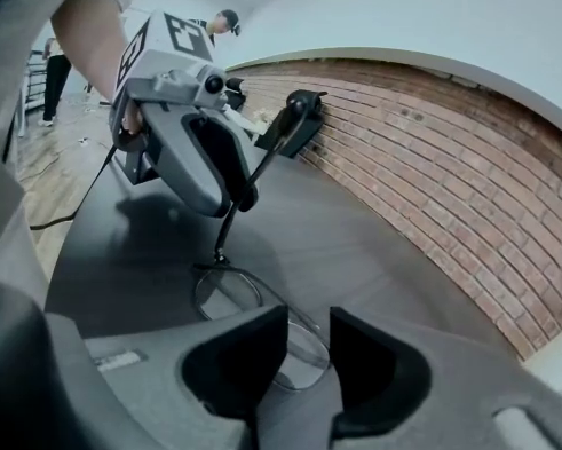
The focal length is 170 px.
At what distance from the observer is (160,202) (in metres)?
0.210

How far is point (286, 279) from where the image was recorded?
19.1cm

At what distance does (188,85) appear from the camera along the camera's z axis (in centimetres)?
11.8

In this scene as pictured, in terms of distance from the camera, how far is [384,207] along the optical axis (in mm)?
647

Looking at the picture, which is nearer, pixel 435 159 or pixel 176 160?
pixel 176 160

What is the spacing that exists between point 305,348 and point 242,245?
0.131 meters

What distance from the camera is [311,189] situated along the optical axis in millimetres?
519

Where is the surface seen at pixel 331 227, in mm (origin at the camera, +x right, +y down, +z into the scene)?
(106, 5, 353)

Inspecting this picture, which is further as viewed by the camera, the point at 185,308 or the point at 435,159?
the point at 435,159

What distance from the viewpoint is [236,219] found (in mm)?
249

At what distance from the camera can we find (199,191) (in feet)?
0.352

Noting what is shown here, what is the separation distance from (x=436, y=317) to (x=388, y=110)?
2.761 ft

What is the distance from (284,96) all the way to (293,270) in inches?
62.34

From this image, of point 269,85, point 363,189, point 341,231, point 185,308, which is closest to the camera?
point 185,308

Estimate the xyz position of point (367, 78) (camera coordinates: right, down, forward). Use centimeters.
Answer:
(43.9, -80.0, 67.9)

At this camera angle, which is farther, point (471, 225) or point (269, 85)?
point (269, 85)

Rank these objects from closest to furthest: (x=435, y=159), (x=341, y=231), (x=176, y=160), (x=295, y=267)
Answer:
(x=176, y=160) → (x=295, y=267) → (x=341, y=231) → (x=435, y=159)

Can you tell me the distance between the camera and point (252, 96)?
1.819 meters

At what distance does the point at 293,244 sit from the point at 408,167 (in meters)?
0.637

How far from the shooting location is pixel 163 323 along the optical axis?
0.127 meters

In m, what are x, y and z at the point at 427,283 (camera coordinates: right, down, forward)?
(0.355, 0.150, 0.322)

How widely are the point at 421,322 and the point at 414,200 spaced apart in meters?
0.518

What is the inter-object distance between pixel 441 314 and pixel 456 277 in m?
0.337
